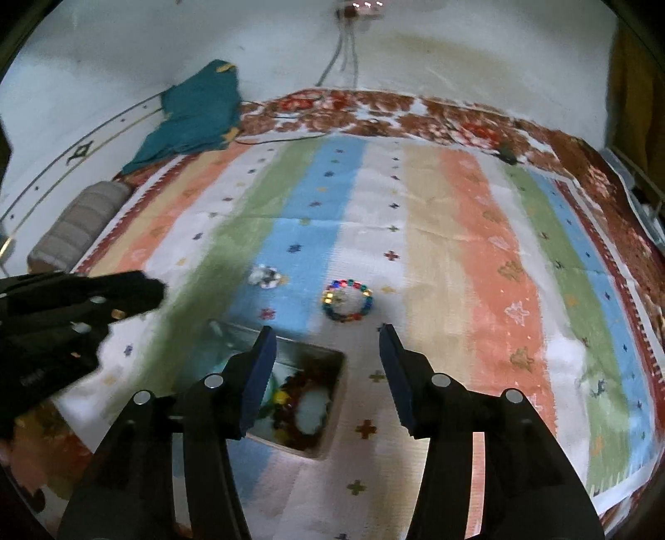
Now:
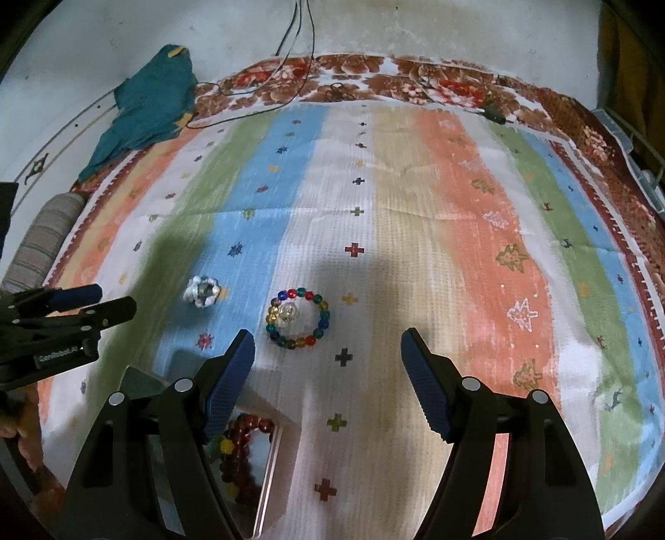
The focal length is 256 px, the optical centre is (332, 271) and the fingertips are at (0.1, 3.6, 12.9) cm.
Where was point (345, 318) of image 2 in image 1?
[384, 302]
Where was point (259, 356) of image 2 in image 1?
[315, 327]
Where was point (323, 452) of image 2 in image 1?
[366, 398]
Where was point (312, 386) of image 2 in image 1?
[358, 350]
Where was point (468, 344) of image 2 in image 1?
[474, 329]
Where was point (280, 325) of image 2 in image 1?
[334, 305]
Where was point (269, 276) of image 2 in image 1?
[324, 270]
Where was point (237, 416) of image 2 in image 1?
[294, 373]
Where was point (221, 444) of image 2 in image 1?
[275, 395]
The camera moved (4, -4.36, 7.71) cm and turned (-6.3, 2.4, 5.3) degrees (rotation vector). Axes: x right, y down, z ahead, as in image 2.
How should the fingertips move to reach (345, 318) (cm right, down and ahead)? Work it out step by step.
Same point in image 1: (384, 302)
Lens distortion: small
With the camera's turn undone = (384, 302) rotated by (6.3, -2.4, -5.3) degrees = (374, 269)
Disparity in y = 269 − 318 = -49 px
Pixels from centre = 269 − 271 = -2 px
Depth = (focal length × move down − pixels from centre × move ahead) / disparity = (256 × (-4.36) − (-2) × 7.71) / (-49) = (-1116.16 − (-15.42)) / (-49) = -1100.74 / (-49) = 22.5 cm
Right of the camera = (x − centre x) × depth / focal length = (345 − 332) × 22.5 / 256 = 1.1 cm
Down from the camera = (y − centre y) × depth / focal length = (318 − 271) × 22.5 / 256 = 4.1 cm
Offset = (right, down, depth) − fingertips = (1.1, 4.1, 22.5) − (0.1, 3.6, 12.9) = (1.0, 0.5, 9.6) cm
Between the fingers? no
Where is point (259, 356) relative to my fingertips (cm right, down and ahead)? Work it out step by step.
Same point in image 1: (315, 327)
Lens distortion: too large to triangulate
Estimated depth ≈ 21.9 cm
Right of the camera ≈ -6.7 cm
Down from the camera ≈ 7.8 cm
Offset = (right, down, depth) − fingertips = (-6.7, 7.8, 21.9) − (0.1, 3.6, 12.9) = (-6.8, 4.2, 9.0) cm
Between the fingers? no
